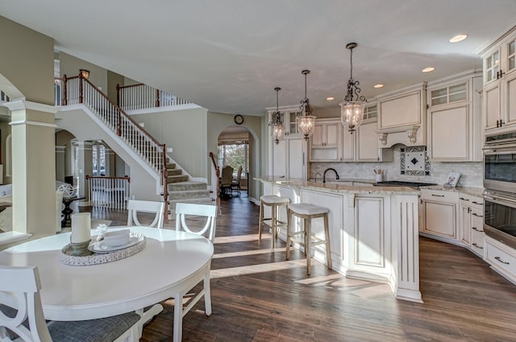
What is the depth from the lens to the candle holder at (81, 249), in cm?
152.5
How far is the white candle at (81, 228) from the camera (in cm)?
154.1
